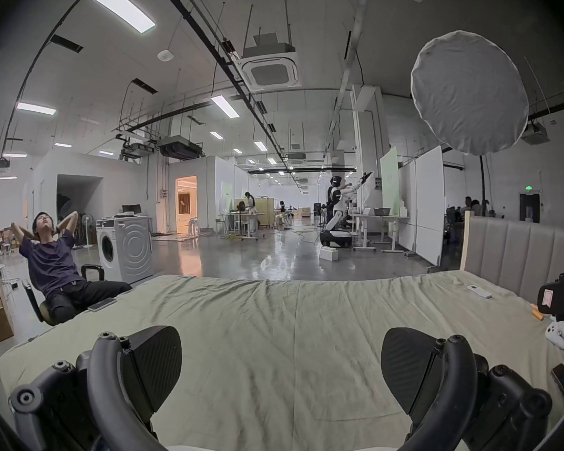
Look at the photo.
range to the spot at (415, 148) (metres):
6.18
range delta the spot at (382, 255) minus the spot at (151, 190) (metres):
-3.06
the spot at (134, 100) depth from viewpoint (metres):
4.76
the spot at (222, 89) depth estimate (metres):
4.35
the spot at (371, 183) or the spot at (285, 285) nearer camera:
spot at (285, 285)
